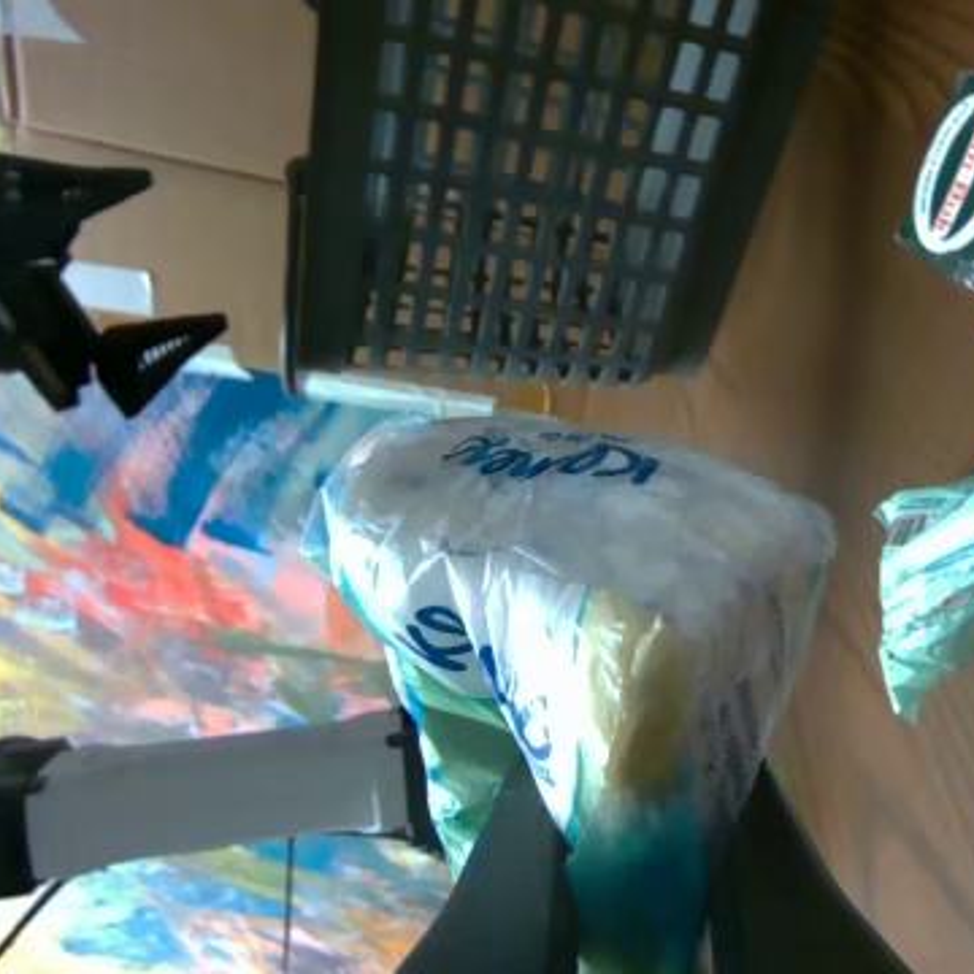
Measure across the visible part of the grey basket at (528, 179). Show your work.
Actual span ~ 28.1 cm
Edges: (289, 188), (760, 192)
Span in the image = sqrt((760 - 289)**2 + (192 - 188)**2) = 471 px
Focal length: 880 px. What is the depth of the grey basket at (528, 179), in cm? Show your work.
Distance = focal length * actual span / span in the image = 880 * 28.1 / 471 = 52.5 cm
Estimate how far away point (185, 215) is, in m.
0.868
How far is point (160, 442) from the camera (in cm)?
102.0
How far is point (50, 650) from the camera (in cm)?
114.8
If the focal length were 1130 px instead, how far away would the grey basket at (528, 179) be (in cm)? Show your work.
Distance = focal length * actual span / span in the image = 1130 * 28.1 / 471 = 67.4 cm
